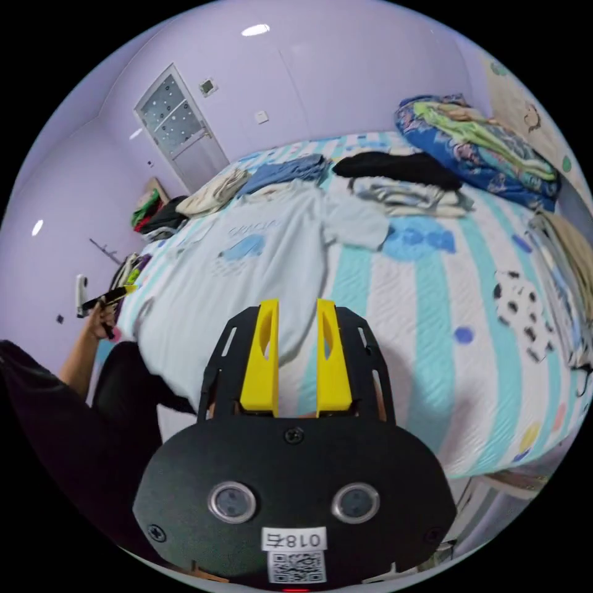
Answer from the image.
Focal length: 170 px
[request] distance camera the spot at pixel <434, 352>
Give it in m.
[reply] 0.193 m.
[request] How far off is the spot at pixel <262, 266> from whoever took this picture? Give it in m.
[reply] 0.383 m.
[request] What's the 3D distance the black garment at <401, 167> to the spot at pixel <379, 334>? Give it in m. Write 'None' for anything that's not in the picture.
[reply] 0.404 m.
